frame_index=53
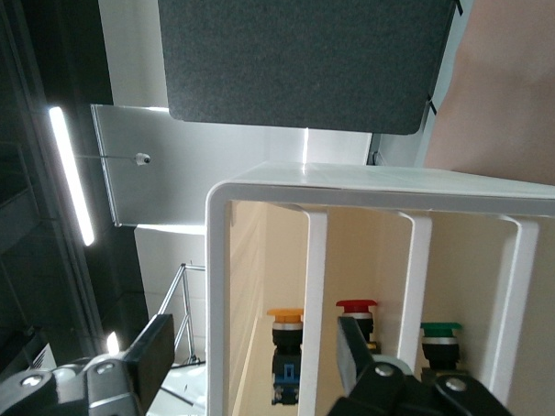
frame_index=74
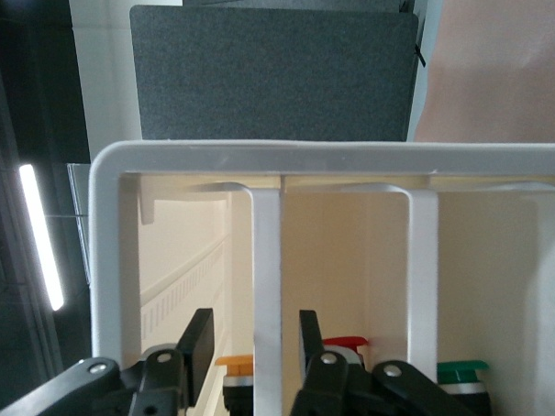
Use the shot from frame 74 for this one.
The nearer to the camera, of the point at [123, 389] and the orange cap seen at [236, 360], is the point at [123, 389].
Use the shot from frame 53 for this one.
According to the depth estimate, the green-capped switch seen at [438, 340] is 29.8 centimeters from the camera.
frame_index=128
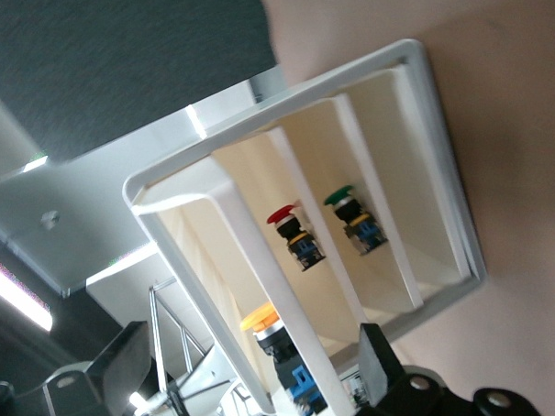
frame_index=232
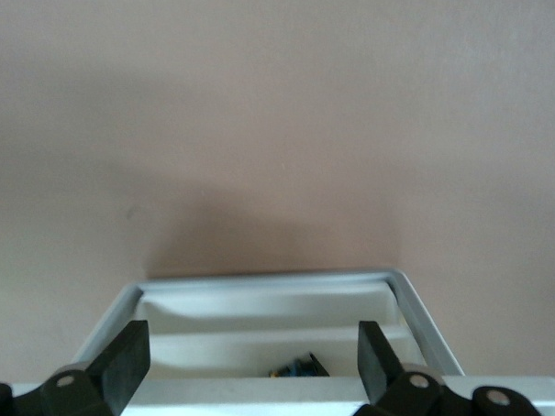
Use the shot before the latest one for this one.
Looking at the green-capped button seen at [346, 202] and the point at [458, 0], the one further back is the green-capped button seen at [346, 202].
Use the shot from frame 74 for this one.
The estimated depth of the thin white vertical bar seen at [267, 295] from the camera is 14.5 centimeters.
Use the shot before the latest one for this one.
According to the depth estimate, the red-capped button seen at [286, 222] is 42.2 centimeters from the camera.
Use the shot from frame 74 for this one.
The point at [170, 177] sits 14.8 centimeters from the camera.
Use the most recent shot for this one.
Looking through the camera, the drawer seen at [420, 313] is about 29.7 centimeters away.
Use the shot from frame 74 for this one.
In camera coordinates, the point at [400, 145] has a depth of 14.2 centimeters.
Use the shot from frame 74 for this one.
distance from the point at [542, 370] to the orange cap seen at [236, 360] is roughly 16.4 centimeters
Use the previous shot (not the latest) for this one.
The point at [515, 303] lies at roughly 37.5 centimeters from the camera.
